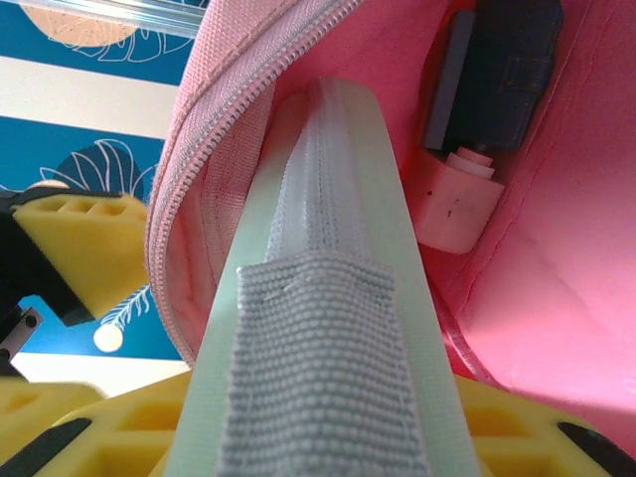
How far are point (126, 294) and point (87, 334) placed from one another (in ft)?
2.04

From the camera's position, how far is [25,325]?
17.8cm

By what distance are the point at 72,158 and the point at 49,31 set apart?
0.23 metres

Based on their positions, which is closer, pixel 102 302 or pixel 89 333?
pixel 102 302

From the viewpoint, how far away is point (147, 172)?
73.2 cm

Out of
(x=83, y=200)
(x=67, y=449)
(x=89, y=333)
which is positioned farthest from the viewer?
(x=89, y=333)

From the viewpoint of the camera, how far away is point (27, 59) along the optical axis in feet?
2.28

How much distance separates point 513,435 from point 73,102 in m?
0.85

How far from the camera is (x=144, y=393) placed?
7.2 cm

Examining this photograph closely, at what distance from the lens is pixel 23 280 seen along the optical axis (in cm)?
16.8

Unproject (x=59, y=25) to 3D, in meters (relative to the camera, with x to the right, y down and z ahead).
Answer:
(-0.467, -0.387, 0.702)

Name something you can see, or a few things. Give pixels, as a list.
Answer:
- dark case [497,70]
- pink block [457,199]
- pouch [328,199]
- bag [556,277]

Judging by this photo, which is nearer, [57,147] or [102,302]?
[102,302]

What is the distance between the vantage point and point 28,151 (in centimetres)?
69.1

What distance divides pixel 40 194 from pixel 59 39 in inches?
28.57

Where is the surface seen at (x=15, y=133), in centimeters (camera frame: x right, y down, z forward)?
(-53.5, -18.7, 68.8)

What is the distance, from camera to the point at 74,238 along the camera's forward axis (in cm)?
16.0

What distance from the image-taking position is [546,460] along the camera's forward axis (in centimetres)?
5.7
